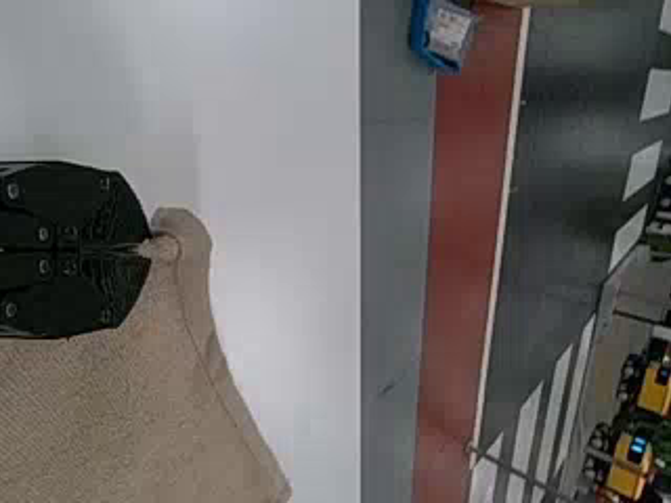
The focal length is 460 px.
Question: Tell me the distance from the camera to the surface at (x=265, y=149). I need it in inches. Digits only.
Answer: 11.4

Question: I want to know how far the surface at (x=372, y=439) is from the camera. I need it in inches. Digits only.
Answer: 89.2

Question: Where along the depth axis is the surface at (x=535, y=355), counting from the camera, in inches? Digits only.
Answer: 159.4

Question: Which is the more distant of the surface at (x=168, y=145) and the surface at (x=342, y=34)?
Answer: surface at (x=342, y=34)

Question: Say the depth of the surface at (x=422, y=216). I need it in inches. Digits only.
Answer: 83.7

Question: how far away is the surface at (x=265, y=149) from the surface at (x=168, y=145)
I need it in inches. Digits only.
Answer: 2.7

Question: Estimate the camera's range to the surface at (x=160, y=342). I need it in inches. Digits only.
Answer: 10.0

